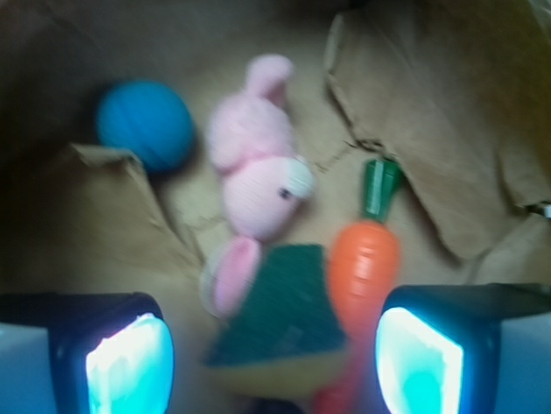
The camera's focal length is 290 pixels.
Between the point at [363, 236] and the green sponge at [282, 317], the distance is 0.054 m.
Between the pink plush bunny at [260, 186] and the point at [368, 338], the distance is 0.078 m.
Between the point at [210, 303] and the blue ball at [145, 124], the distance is 0.078 m.
